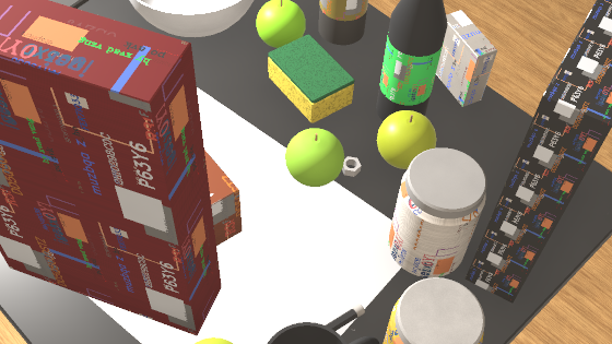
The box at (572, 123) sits 53.9 centimetres from the camera.
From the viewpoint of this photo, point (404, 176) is 70.0 centimetres away.
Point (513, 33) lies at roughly 206.7 centimetres from the camera.
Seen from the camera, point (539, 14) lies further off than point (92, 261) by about 146.1 centimetres.
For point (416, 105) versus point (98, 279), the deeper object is point (416, 105).
